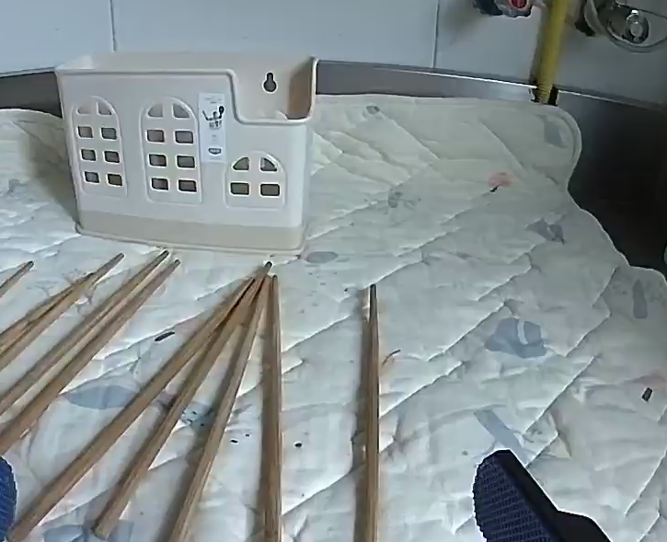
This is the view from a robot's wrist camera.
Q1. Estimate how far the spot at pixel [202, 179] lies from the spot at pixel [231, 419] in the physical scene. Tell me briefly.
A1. Best guess: 192 millimetres.

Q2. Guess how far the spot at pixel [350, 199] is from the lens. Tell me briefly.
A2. I'd estimate 523 millimetres.

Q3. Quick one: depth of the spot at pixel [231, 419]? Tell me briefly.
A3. I'd say 283 millimetres.

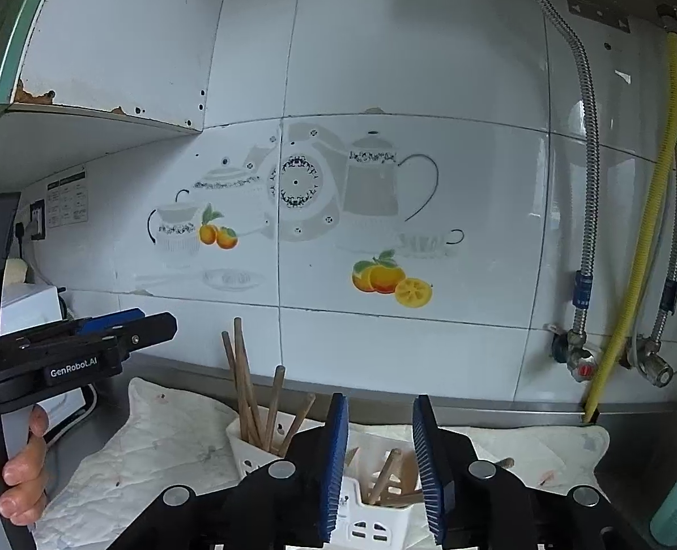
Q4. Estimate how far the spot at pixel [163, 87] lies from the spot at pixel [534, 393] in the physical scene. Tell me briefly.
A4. Best guess: 628 millimetres.

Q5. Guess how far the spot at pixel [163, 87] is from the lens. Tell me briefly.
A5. I'd estimate 344 millimetres.

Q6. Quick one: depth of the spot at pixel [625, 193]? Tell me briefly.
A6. I'd say 324 millimetres.

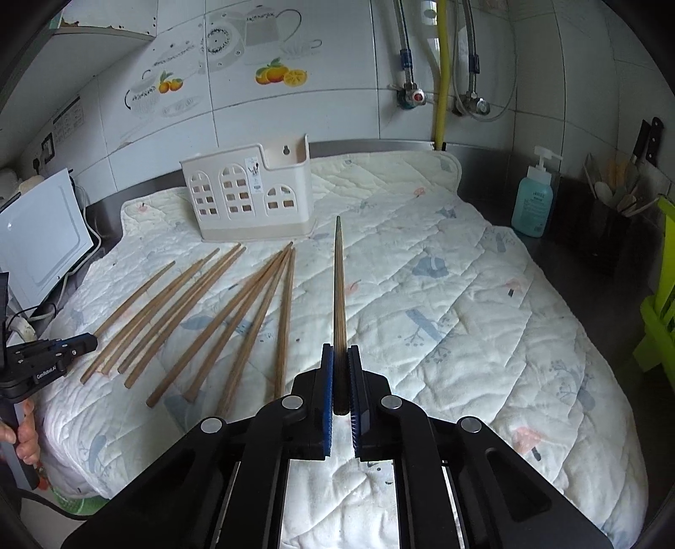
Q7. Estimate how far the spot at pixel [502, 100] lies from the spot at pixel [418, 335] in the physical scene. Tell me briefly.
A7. Best guess: 564 millimetres.

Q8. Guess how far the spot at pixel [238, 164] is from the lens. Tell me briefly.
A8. I'd estimate 298 millimetres.

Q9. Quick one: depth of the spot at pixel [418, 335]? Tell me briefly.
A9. I'd say 208 millimetres.

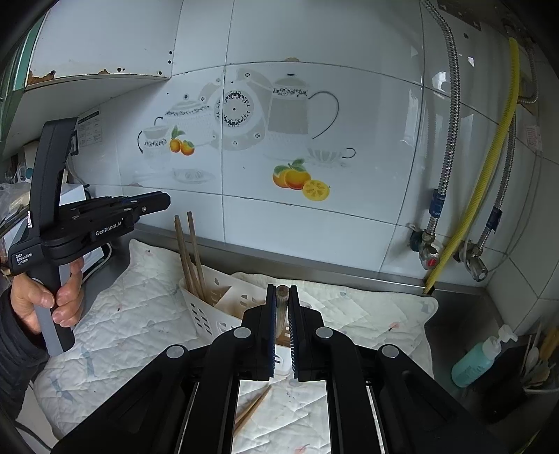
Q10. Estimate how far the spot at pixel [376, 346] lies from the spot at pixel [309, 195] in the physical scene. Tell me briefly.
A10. Best guess: 327 millimetres.

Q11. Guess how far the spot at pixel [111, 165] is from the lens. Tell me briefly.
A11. I'd estimate 435 millimetres.

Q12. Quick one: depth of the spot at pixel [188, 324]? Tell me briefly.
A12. I'd say 386 millimetres.

